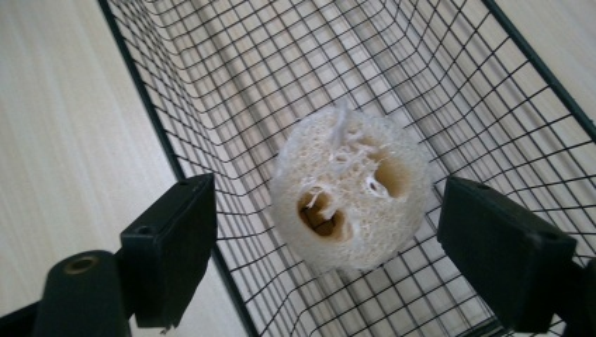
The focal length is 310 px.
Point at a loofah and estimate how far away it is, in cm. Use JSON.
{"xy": [350, 180], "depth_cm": 11.3}
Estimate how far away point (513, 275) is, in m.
0.07
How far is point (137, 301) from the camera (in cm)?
6.6
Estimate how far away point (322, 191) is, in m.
0.11
